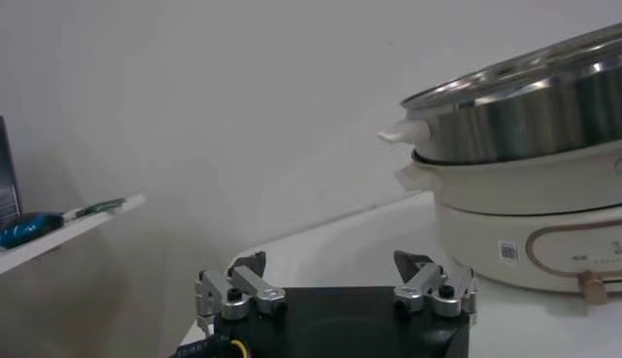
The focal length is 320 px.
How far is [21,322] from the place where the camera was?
2.901 feet

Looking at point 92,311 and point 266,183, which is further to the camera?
point 92,311

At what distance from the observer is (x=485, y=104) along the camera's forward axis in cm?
28.1

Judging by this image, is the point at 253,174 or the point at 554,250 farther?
the point at 253,174

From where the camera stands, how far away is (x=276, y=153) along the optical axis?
0.720 metres

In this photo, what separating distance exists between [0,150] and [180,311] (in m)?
0.538

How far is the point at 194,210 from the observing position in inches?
30.21

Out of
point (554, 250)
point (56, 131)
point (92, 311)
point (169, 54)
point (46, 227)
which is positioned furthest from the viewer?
point (92, 311)

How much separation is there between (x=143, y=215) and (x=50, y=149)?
266mm

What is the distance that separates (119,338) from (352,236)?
743 mm

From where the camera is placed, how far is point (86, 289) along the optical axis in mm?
845

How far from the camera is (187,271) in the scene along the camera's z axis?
810mm

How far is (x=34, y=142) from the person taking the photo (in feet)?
2.469

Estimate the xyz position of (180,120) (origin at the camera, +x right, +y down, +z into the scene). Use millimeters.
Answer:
(-302, -139, 717)

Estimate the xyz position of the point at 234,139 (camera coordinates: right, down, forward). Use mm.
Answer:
(-179, -95, 719)

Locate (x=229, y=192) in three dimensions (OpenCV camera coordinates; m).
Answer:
(-0.198, 0.024, 0.749)

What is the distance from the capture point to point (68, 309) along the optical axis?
2.839ft

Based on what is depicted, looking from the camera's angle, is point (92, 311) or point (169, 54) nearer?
point (169, 54)

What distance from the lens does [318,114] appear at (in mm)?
693

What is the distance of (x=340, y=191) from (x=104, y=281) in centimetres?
66.8

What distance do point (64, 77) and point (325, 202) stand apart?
653 mm

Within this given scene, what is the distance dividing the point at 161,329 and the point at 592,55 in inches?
39.70

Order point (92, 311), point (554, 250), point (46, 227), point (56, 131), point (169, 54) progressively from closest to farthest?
point (554, 250) < point (46, 227) < point (169, 54) < point (56, 131) < point (92, 311)
